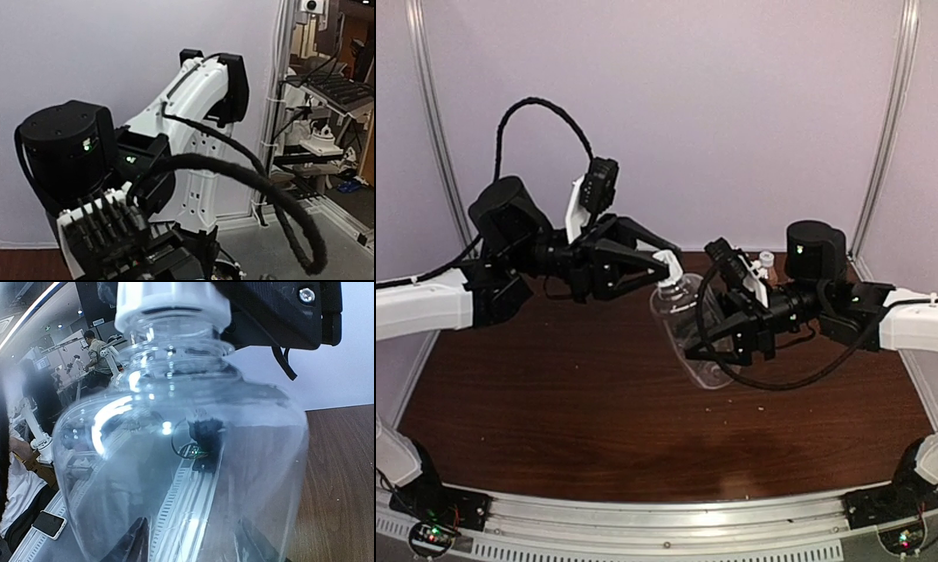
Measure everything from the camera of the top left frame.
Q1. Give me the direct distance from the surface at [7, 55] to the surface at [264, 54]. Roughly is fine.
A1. 57cm

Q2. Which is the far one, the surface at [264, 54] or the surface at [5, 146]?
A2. the surface at [264, 54]

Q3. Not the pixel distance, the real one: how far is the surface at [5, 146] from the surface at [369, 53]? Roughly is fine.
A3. 319cm

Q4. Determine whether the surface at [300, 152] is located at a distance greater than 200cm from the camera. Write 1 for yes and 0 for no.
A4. 0

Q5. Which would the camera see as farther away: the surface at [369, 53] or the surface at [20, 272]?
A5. the surface at [369, 53]

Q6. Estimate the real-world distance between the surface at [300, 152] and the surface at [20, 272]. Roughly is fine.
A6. 120cm

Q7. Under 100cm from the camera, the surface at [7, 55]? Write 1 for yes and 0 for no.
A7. 1

